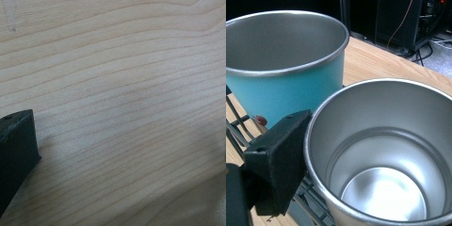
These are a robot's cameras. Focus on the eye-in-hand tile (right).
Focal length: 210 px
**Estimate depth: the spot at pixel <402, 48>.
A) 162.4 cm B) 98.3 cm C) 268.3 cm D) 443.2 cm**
A

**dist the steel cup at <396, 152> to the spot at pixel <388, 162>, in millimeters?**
10 mm

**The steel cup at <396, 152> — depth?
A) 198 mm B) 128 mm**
B

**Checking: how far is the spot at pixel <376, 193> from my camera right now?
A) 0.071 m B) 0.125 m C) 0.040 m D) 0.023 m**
B

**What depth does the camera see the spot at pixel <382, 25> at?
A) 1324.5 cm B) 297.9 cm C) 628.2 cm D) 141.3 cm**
D

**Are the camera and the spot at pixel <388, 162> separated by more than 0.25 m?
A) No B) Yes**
A

